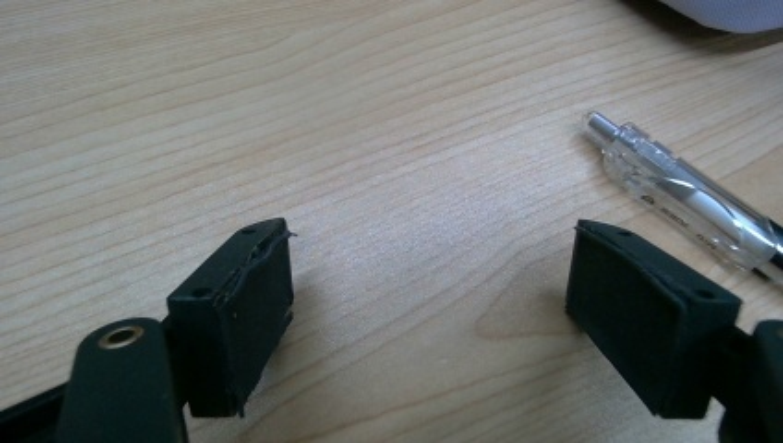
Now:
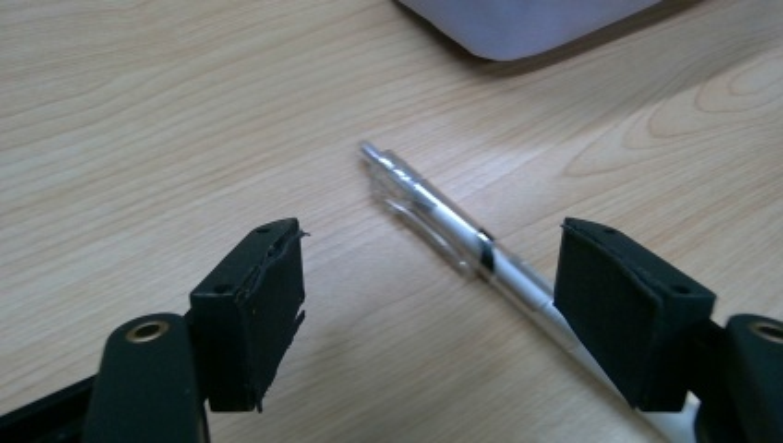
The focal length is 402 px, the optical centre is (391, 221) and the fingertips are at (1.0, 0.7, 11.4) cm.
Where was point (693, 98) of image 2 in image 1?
out of view
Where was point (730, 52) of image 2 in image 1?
out of view
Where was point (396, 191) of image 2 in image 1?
[639, 169]
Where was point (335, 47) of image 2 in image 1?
[523, 11]
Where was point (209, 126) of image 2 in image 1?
[402, 88]
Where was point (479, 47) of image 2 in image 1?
[711, 16]
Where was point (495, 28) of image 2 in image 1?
out of view
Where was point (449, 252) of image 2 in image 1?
[716, 245]
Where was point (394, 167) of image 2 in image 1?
[640, 141]
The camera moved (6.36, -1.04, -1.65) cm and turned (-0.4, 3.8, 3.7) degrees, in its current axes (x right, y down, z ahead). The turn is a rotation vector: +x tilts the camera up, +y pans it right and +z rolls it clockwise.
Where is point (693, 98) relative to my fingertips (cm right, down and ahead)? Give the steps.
In image 1: out of view, so can't triangulate
Estimated depth ≈ 17.5 cm
Right of the camera ≈ 13.3 cm
Down from the camera ≈ -5.4 cm
From the fingertips = (right, down, depth) - fingertips = (13.3, -5.4, 17.5) - (1.0, 0.7, 11.4) = (12.3, -6.1, 6.1) cm
Would the fingertips close on that exact spot? no
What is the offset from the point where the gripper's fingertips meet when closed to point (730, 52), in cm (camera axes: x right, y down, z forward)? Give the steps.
In image 1: out of view, so can't triangulate
Estimated depth ≈ 19.1 cm
Right of the camera = (x - centre x) * depth / focal length = (730 - 391) * 19.1 / 402 = 16.1 cm
Down from the camera = (y - centre y) * depth / focal length = (52 - 221) * 19.1 / 402 = -8.0 cm
From the fingertips = (right, down, depth) - fingertips = (16.1, -8.0, 19.1) - (1.0, 0.7, 11.4) = (15.1, -8.7, 7.7) cm
Would the fingertips close on that exact spot? no
